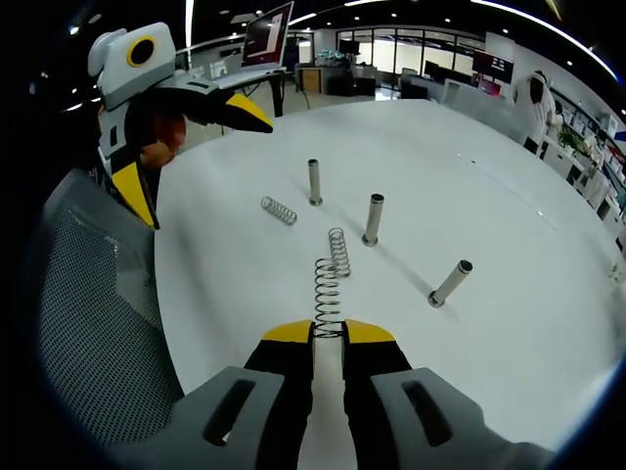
[request] depth of the surface at x=478, y=118
No need to be exact.
[reply] roughly 0.73 meters
[request] What's the camera depth reading for the surface at x=406, y=66? No need to be exact.
[reply] roughly 3.34 meters
[request] From where this photo was taken, how far away is the surface at x=296, y=79? No need to be exact.
[reply] roughly 3.84 meters
[request] Measure how far the surface at x=268, y=320 and the surface at x=406, y=66 are from each other. No need to be exact.
[reply] roughly 5.44 meters
[request] Estimate depth: the surface at x=243, y=332. No need to be exact.
[reply] roughly 0.15 meters
[request] Need depth of the surface at x=228, y=327 from the camera. No need to be exact.
[reply] roughly 0.15 meters
[request] Depth estimate for the surface at x=379, y=199, please. No need to be exact.
[reply] roughly 0.17 meters
[request] Give me the range from the camera to the surface at x=268, y=320. No need to be exact.
[reply] roughly 0.16 meters
